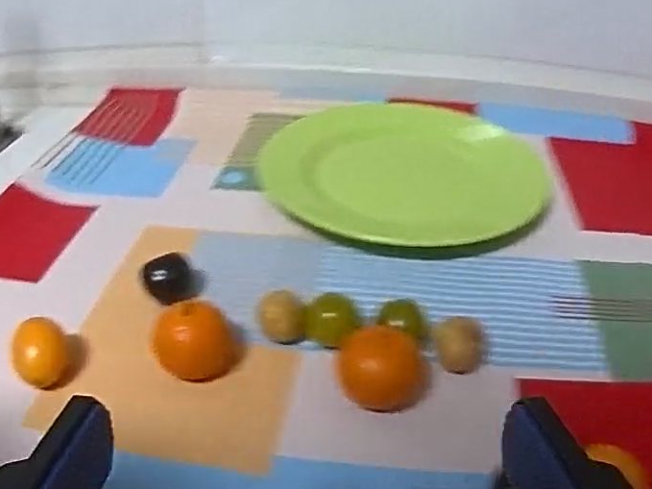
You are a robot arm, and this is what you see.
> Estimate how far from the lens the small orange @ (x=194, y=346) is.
Around 275 mm
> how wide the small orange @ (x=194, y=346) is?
Around 40 mm
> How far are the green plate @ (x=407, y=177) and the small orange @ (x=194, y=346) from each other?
Around 238 mm
